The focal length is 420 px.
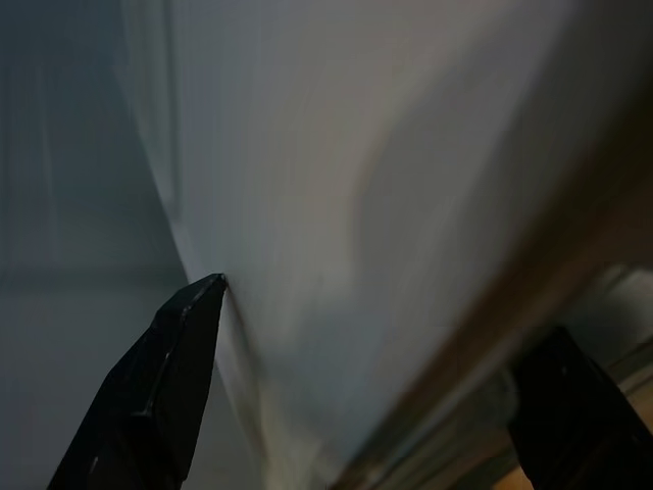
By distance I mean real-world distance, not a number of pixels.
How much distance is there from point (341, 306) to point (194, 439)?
0.133ft

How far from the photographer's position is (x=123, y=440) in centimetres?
6.4

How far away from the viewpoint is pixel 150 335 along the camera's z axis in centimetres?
7.8

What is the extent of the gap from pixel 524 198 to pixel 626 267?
2.4 cm

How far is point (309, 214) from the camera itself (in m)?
0.08

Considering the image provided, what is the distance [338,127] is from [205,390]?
0.06 meters

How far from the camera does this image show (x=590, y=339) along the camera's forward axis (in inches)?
3.18

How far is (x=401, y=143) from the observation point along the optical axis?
0.06m

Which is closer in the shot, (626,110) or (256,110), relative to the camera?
(626,110)

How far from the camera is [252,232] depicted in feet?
0.33

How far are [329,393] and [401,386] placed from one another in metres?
0.02

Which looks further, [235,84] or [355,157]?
[235,84]

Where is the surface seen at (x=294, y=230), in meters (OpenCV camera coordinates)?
(-0.007, -0.002, 0.082)

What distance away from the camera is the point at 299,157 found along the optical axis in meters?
0.08

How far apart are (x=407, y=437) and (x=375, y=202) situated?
4.4 centimetres

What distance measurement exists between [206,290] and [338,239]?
0.04 meters

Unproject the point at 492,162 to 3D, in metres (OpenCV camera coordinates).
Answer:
(0.024, -0.012, 0.061)

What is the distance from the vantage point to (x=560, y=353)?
0.07 m

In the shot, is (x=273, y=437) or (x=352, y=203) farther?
(x=273, y=437)

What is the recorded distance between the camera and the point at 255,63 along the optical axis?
90 millimetres

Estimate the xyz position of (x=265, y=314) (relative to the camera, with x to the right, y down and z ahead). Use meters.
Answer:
(-0.016, 0.018, 0.101)

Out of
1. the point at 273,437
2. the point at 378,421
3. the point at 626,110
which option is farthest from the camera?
the point at 273,437

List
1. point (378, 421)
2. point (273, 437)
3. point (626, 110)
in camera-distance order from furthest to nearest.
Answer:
point (273, 437)
point (378, 421)
point (626, 110)
